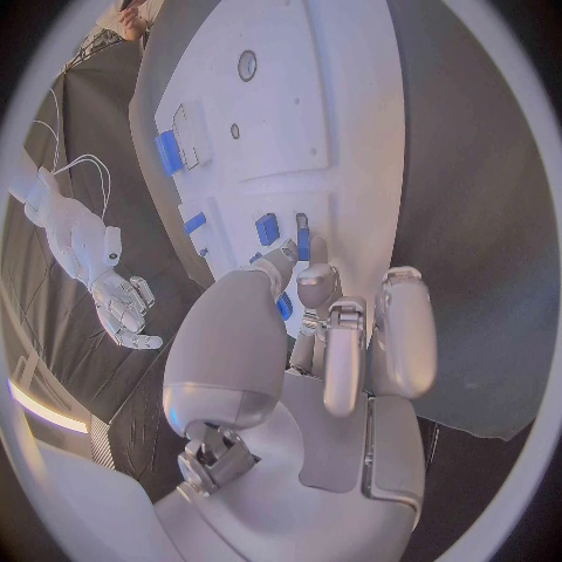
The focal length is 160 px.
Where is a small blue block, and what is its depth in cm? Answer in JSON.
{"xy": [268, 231], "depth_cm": 15.0}
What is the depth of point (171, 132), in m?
0.176
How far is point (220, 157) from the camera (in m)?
0.159
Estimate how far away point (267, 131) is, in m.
0.106
